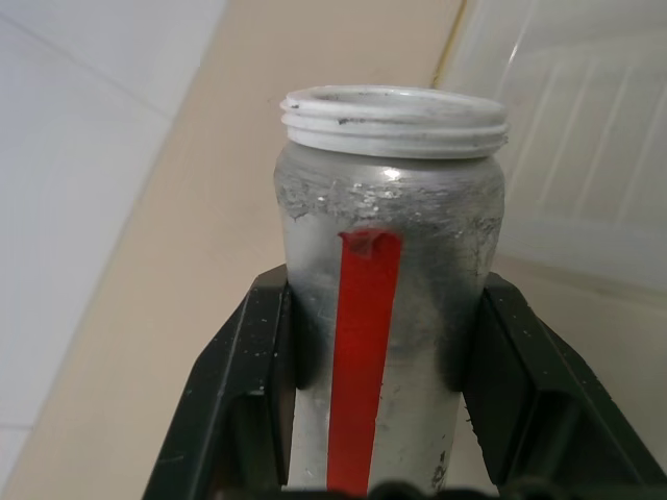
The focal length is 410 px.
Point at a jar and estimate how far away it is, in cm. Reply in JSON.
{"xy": [390, 261], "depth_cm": 6.4}
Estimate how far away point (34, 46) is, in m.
0.406
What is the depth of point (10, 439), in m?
0.439
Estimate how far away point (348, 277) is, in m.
0.066
